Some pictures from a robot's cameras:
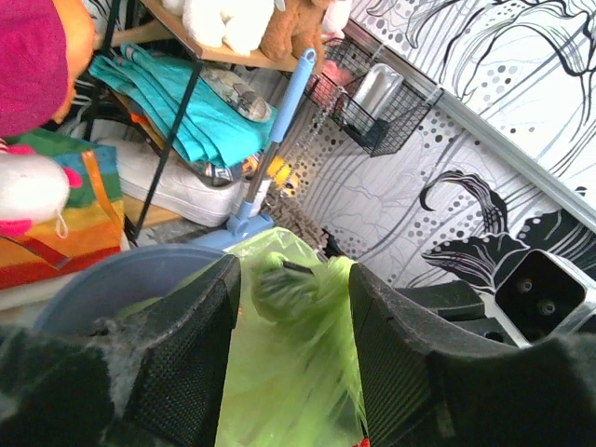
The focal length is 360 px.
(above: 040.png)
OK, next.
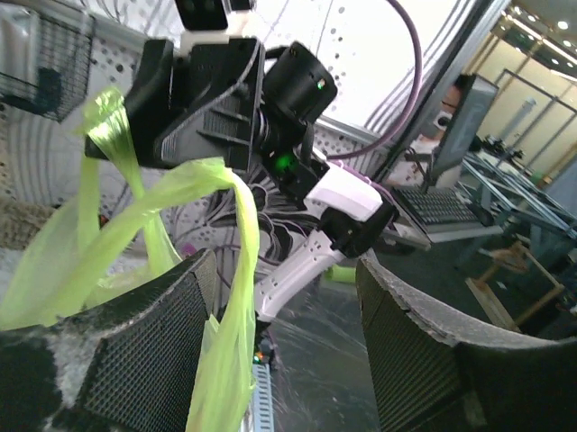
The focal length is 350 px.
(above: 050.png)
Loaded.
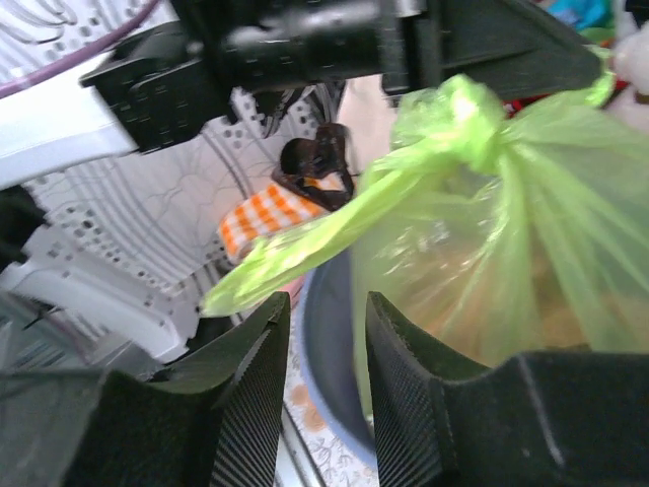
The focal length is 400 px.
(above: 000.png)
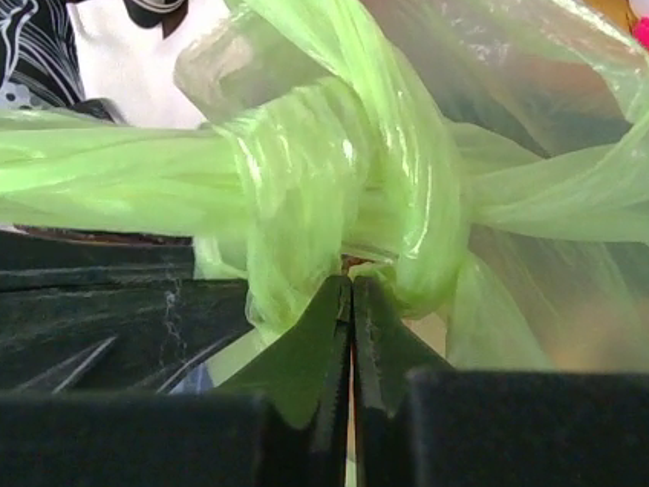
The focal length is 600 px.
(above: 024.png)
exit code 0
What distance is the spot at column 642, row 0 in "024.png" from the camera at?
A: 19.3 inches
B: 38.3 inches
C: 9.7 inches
A
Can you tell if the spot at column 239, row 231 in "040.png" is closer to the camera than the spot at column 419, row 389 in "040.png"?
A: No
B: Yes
A
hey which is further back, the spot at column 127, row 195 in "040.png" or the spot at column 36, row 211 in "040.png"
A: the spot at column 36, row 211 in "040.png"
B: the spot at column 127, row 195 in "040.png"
B
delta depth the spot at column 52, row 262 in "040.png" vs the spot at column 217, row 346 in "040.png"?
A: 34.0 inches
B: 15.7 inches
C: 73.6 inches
B
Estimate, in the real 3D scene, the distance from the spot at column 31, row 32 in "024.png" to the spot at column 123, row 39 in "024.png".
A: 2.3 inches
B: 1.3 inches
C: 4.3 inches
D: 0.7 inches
C
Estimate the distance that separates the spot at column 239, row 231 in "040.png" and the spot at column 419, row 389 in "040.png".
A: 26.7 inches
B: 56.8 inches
A
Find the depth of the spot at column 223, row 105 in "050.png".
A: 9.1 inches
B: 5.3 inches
A
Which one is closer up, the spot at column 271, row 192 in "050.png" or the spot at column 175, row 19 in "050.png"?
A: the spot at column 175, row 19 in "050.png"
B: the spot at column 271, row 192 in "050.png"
A
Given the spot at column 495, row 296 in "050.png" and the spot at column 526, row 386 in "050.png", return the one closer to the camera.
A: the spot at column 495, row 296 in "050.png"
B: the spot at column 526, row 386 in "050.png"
B
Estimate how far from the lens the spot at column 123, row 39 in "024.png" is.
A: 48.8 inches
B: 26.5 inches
B
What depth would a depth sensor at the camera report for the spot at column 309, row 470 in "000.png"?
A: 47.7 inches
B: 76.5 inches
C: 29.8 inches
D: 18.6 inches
D
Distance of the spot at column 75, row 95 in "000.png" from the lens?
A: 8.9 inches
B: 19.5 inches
A
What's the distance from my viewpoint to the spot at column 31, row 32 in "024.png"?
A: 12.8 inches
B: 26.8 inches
B
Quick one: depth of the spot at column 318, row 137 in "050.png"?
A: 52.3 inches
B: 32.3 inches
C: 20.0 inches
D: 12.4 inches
B
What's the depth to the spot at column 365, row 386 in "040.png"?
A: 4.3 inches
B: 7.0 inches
A
